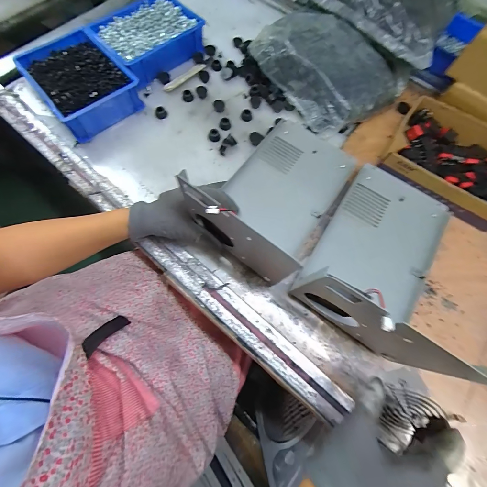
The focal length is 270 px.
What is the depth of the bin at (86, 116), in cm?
50.9
